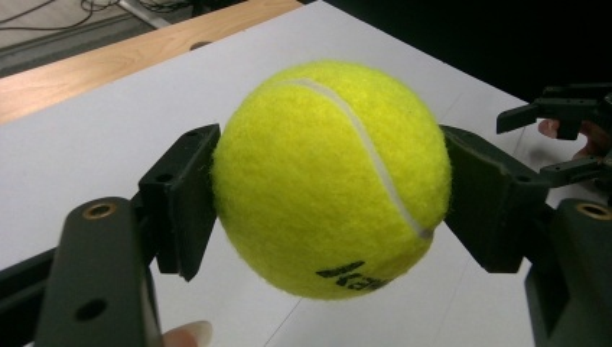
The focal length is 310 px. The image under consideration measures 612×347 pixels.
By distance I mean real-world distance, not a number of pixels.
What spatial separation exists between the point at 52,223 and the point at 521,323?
1.197 feet

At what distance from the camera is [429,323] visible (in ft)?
0.751

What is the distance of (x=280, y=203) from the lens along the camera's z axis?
0.076m

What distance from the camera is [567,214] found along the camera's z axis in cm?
6.7

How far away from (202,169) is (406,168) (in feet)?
0.182

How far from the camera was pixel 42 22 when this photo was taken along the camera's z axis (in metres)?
1.566

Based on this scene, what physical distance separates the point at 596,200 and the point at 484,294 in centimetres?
21.8

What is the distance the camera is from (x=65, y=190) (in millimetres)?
249

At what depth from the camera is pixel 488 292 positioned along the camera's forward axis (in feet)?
0.833

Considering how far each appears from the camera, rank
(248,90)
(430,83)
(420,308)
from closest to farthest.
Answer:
(420,308)
(248,90)
(430,83)

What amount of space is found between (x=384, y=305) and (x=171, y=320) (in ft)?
0.490

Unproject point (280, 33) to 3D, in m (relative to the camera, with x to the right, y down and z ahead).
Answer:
(-0.036, -0.211, 0.473)

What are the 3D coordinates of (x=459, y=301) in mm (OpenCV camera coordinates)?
(122, 101, 244)

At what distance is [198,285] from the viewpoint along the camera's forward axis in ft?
0.712

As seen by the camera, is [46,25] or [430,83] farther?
[46,25]

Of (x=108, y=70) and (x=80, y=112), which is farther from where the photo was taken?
(x=108, y=70)

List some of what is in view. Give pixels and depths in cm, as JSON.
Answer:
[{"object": "held tennis ball", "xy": [332, 177], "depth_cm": 7.2}]

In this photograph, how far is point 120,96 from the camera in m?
0.330
